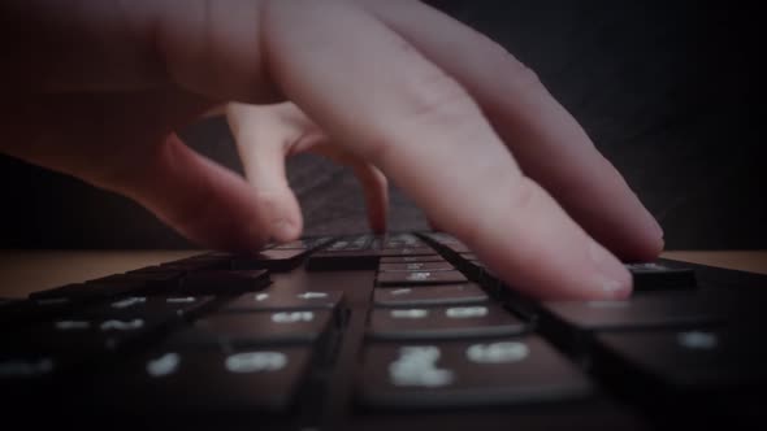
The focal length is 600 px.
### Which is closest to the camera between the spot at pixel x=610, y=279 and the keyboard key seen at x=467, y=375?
keyboard key seen at x=467, y=375

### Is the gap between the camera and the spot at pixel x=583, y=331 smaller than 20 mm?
no

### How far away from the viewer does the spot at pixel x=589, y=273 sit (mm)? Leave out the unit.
60

